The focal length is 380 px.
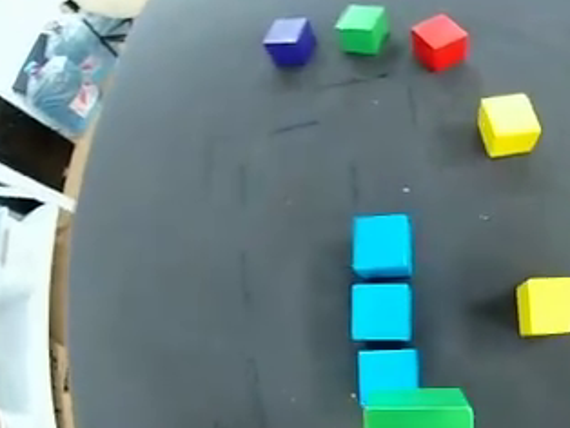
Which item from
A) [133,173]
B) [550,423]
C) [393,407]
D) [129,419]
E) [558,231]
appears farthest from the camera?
[133,173]

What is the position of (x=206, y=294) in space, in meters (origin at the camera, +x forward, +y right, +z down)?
(0.271, -0.059, 0.055)

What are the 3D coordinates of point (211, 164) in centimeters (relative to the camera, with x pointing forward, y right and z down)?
(31.1, -6.2, -4.2)

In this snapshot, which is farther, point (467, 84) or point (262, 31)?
point (262, 31)

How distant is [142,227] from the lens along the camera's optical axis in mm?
320

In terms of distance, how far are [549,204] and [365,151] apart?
129 millimetres

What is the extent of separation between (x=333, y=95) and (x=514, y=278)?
0.626ft

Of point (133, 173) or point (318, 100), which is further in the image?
point (133, 173)

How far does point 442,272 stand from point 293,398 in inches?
4.84

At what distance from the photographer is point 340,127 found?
0.907 feet

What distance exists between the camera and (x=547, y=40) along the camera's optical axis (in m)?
0.246

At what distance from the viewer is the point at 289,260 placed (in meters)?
0.254

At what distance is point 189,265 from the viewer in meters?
0.286

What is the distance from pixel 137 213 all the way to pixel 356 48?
0.747 feet

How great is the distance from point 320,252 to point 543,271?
14.3cm

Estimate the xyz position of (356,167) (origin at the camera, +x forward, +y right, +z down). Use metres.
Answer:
(0.259, 0.048, -0.032)

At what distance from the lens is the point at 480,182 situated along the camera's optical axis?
224 mm

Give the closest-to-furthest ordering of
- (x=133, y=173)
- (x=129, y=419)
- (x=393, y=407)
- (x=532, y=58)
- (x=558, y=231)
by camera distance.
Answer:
(x=393, y=407) < (x=558, y=231) < (x=532, y=58) < (x=129, y=419) < (x=133, y=173)

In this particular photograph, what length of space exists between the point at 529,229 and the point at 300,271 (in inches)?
5.89

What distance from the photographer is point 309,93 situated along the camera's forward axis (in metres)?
0.300

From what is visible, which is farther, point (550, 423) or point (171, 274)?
point (171, 274)

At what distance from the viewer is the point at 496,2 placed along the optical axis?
0.911ft

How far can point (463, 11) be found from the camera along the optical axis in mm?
284
